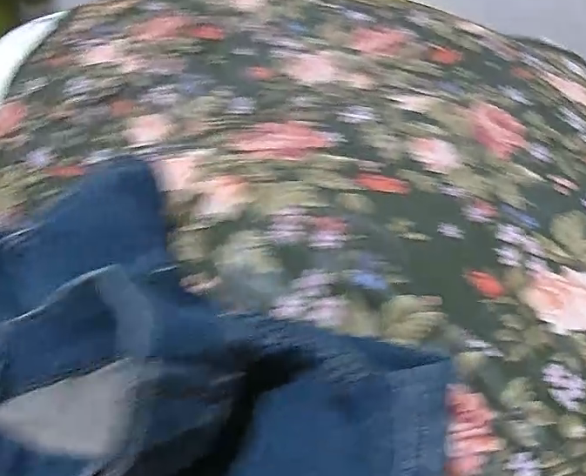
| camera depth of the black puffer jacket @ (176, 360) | Not in this picture. |
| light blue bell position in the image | Not found. |
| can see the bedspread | Yes. |
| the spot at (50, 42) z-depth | 26 inches. |
